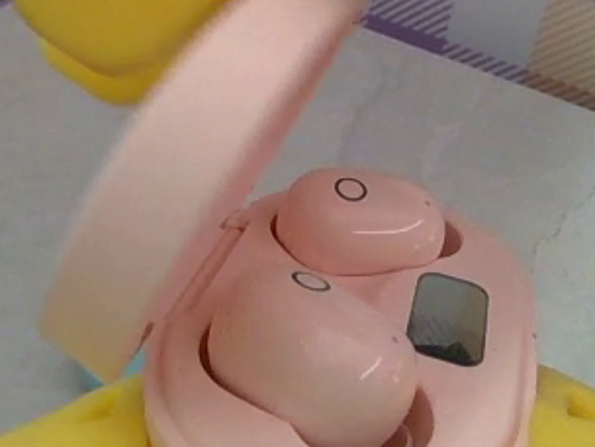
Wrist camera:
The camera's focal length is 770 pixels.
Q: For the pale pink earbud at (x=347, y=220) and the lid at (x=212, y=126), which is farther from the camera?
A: The pale pink earbud.
